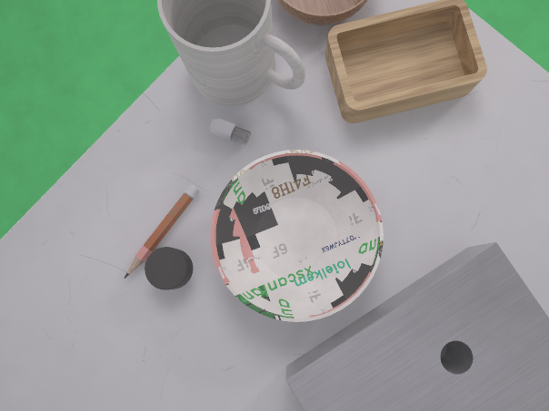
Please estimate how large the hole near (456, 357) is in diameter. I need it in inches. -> 1 in
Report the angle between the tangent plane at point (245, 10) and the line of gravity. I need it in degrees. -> 0°
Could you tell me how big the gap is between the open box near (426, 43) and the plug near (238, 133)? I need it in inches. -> 3 in
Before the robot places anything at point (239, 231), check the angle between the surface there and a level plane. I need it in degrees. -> 46°
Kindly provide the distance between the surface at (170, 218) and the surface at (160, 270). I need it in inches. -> 2 in
